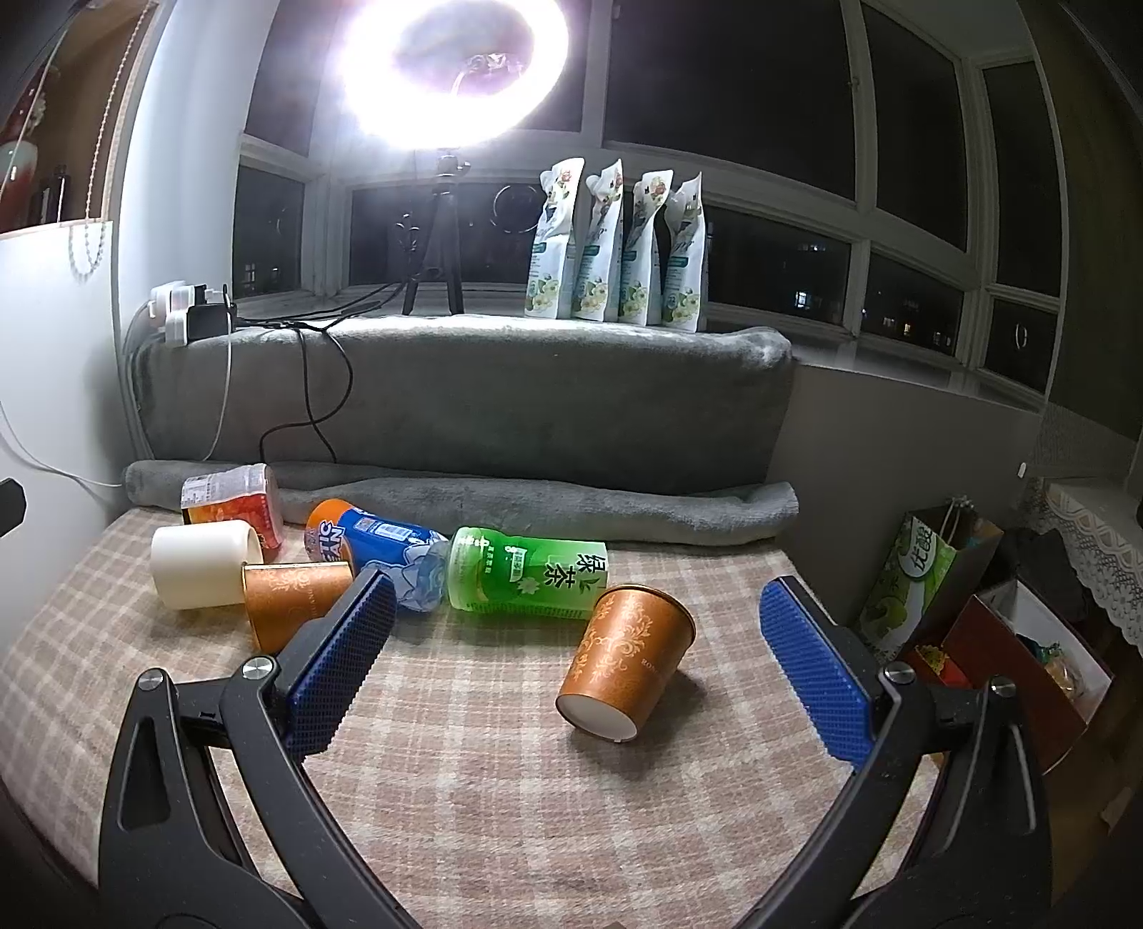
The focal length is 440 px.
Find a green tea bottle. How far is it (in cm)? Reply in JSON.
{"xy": [528, 576], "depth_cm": 29.9}
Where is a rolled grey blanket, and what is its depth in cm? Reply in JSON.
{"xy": [499, 504], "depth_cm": 40.8}
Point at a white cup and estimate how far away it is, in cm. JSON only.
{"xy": [204, 564], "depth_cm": 24.3}
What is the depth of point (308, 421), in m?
0.40
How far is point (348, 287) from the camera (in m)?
1.06
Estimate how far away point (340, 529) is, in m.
0.31
